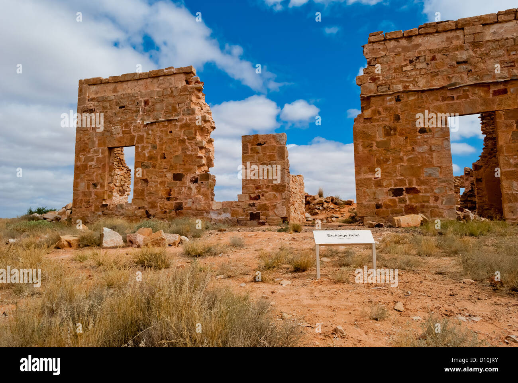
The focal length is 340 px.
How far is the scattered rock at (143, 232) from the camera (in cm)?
782.8
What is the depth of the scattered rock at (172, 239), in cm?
732.4
